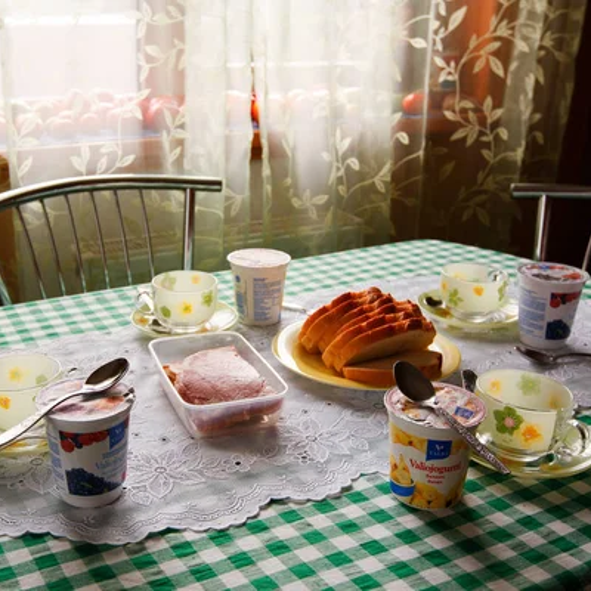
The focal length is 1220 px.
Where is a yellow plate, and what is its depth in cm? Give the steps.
Position in the image: (328, 376)
Edges: (275, 356), (458, 362)
Size in pixels = sqrt((458 - 275)^2 + (362 - 356)^2) = 183 px
Physical size ≈ 19.3 cm
Depth = focal length * physical size / size in pixels = 1220 * 19.3 / 183 = 128.7 cm
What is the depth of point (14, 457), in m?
1.11
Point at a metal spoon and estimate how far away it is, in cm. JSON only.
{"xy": [87, 387], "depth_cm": 107.9}
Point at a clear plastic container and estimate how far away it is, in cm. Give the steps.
Position in the image: (219, 410)
Edges: (149, 343), (277, 423)
Size in pixels = sqrt((277 - 149)^2 + (423 - 343)^2) = 151 px
Physical size ≈ 14.1 cm
Depth = focal length * physical size / size in pixels = 1220 * 14.1 / 151 = 113.9 cm
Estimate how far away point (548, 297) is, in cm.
129.6
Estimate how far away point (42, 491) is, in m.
1.06
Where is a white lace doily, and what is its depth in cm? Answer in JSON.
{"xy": [226, 466], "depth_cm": 109.3}
